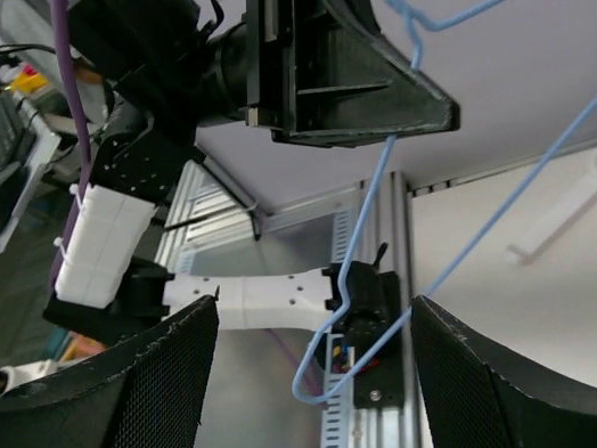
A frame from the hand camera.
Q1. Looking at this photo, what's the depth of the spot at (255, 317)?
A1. 51.8 centimetres

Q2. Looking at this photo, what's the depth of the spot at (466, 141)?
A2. 71.7 centimetres

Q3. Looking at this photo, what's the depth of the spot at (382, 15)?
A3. 57.3 centimetres

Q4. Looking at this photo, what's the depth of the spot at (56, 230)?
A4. 334.0 centimetres

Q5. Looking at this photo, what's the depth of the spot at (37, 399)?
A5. 6.6 centimetres

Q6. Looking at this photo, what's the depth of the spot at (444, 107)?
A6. 19.5 centimetres

